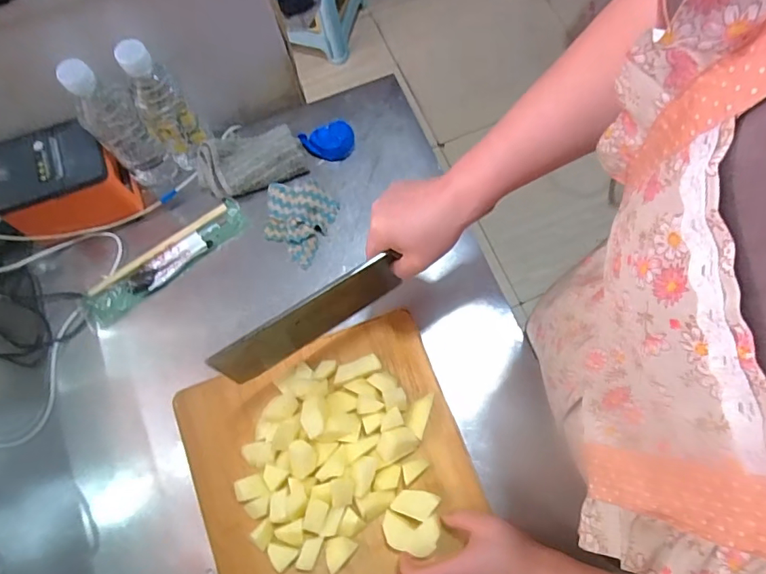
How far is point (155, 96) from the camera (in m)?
0.537
